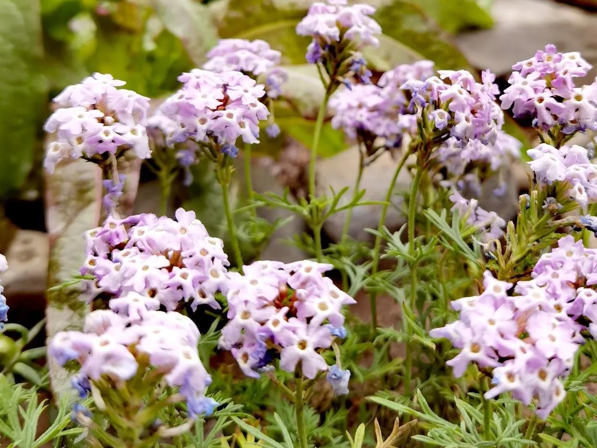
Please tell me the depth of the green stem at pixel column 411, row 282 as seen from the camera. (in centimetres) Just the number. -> 31.6
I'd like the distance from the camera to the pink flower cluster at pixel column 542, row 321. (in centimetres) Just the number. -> 24.0
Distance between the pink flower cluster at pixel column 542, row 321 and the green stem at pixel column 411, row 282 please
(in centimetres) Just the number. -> 8.2
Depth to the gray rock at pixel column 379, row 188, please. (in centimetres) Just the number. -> 42.3
